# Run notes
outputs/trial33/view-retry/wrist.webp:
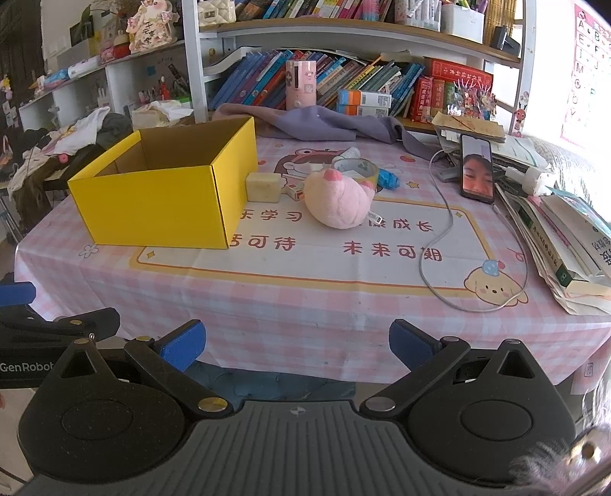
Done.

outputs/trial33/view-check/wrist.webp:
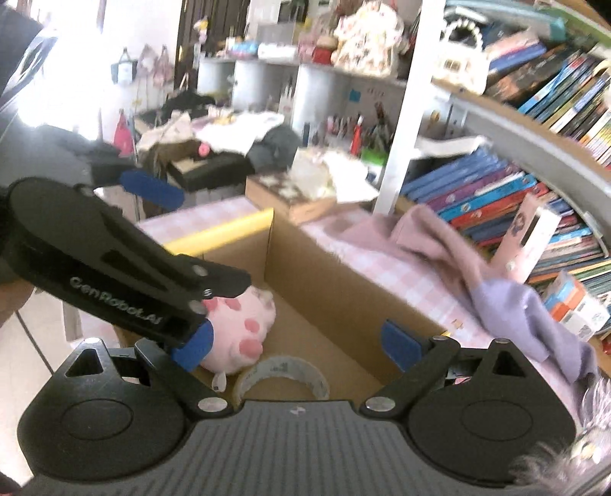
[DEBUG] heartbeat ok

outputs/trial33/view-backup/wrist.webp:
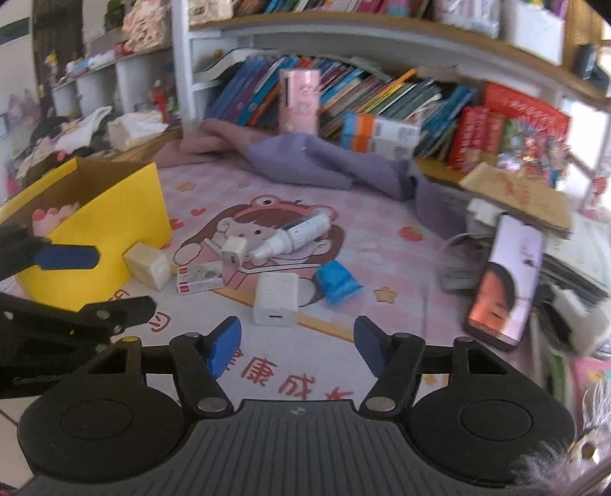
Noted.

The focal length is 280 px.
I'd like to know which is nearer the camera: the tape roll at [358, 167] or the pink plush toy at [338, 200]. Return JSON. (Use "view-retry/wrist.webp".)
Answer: {"value": "pink plush toy"}
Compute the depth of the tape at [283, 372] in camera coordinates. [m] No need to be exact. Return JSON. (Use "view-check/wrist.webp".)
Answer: {"value_m": 0.28}
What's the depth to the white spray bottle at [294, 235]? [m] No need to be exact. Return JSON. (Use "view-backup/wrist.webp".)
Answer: {"value_m": 0.35}
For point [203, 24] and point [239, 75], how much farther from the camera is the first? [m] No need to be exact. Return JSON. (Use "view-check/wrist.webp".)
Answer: {"value_m": 0.43}
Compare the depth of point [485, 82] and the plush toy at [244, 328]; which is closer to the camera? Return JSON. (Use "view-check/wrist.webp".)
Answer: {"value": "plush toy at [244, 328]"}
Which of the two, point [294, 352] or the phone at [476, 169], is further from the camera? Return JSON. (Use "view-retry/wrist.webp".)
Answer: {"value": "phone at [476, 169]"}
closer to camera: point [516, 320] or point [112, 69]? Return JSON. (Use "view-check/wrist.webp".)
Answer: {"value": "point [516, 320]"}
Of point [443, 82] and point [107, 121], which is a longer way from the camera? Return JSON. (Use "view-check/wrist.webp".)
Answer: {"value": "point [107, 121]"}
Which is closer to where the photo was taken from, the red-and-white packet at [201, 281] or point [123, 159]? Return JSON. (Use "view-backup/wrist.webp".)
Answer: {"value": "red-and-white packet at [201, 281]"}
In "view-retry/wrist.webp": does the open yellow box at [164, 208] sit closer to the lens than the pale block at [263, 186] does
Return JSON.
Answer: {"value": true}
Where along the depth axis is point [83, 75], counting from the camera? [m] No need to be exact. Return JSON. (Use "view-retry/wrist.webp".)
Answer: {"value_m": 0.71}
